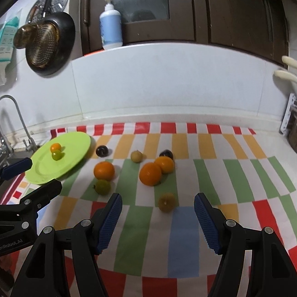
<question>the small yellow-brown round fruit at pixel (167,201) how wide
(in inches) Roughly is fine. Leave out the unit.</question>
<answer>1</answer>
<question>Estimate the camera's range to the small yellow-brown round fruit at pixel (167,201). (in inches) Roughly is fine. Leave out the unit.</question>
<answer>7</answer>
